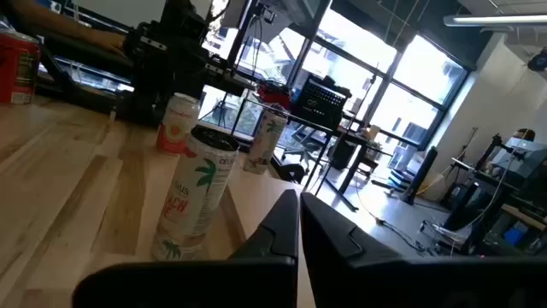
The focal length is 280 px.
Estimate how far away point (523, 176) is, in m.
2.716
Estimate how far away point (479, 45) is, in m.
4.403
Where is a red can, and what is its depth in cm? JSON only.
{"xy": [20, 46], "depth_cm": 46.9}
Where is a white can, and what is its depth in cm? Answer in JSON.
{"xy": [272, 124], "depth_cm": 63.6}
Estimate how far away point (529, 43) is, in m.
4.062
